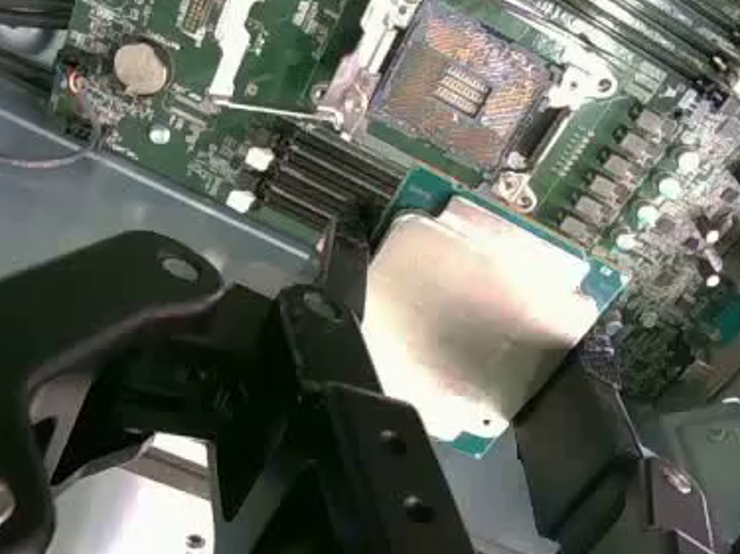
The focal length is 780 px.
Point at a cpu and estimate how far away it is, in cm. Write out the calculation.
Pixel: (476, 336)
Edge pixels: (385, 238), (549, 374)
Size in the image = sqrt((549 - 385)**2 + (374 - 238)**2) = 213 px
Real size ~ 4.2 cm
Distance from the camera = focal length * real size / size in the image = 780 * 4.2 / 213 = 15.4 cm
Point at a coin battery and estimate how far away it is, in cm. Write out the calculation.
Pixel: (141, 68)
Edge pixels: (113, 69), (168, 69)
Size in the image = 168 - 113 = 55 px
Real size ~ 2.2 cm
Distance from the camera = focal length * real size / size in the image = 780 * 2.2 / 55 = 31.2 cm
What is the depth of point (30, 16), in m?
0.300
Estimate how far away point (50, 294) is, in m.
0.088
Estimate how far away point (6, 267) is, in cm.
24.6
